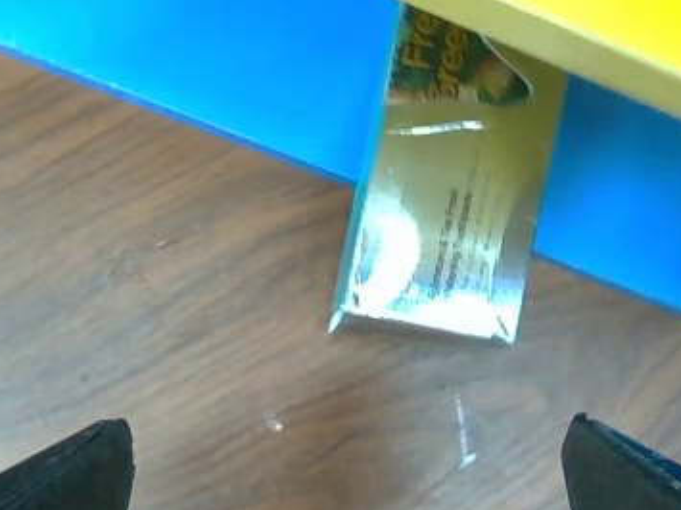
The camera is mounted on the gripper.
the spot at pixel (62, 390) observed depth: 23.4 cm
the spot at pixel (353, 277) → the spot at pixel (559, 470) length: 10.9 cm
far object the spot at pixel (449, 254) vs the spot at pixel (559, 470): the spot at pixel (559, 470)
more distant of the spot at pixel (553, 369) / the spot at pixel (353, 277): the spot at pixel (553, 369)
the spot at pixel (518, 196) depth: 19.8 cm
the spot at pixel (77, 140) observed depth: 24.4 cm
